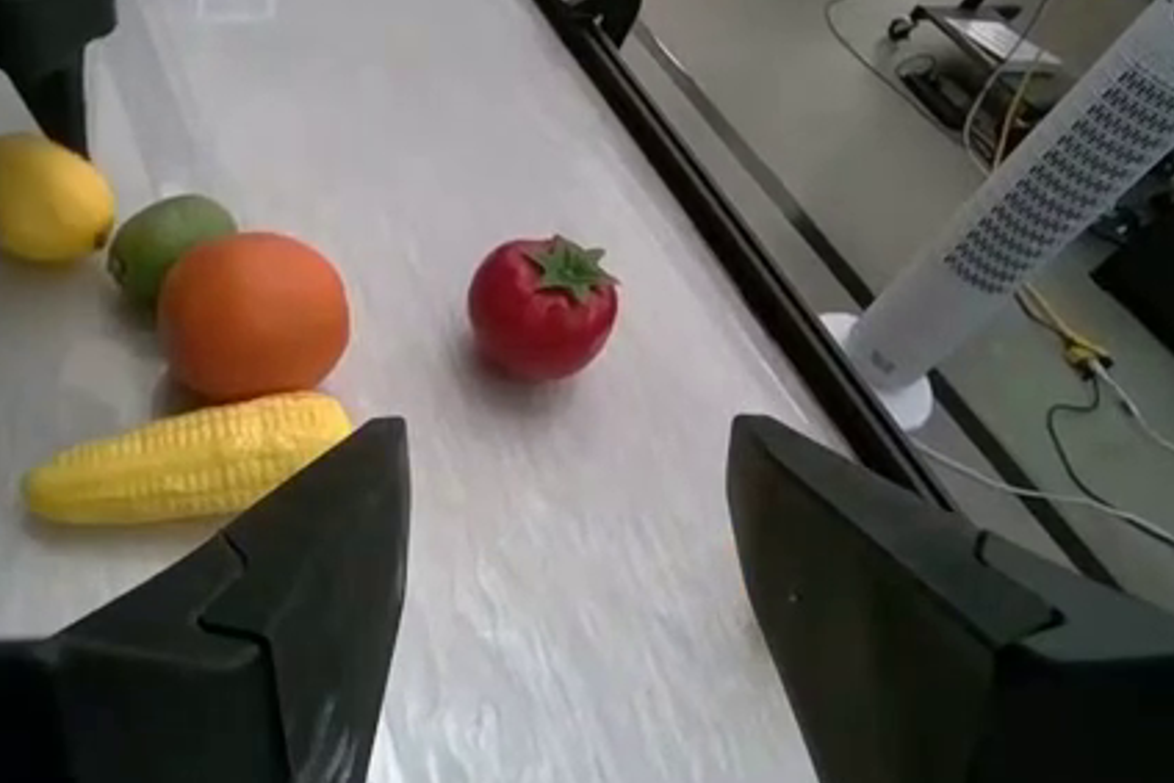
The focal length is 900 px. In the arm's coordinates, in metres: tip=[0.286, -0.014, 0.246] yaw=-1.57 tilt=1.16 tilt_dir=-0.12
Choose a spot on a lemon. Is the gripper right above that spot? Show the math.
Lemon: pixel (40, 197)
Where the gripper would land: below the image
Error right in the image ≈ -0.148 m
Error up in the image ≈ 0.223 m
Image right, in the arm's axes = (cos(yaw), sin(yaw)) = (cos(-1.57), sin(-1.57)) = (0.001, -1.000)
Image up, in the arm's axes = (-sin(yaw), cos(yaw)) = (1.000, 0.001)
Move = error right × image right + error up × image up = -0.148 × (0.001, -1.000) + 0.223 × (1.000, 0.001) = (0.223, 0.148) m
New position = tip + move = (0.286, -0.014) + (0.223, 0.148) = (0.509, 0.134) m
Length of the move = √(0.223² + 0.148²) = 0.268 m
Lined up (within 0.02 m)? 0.268 ≥ 0.02, so no
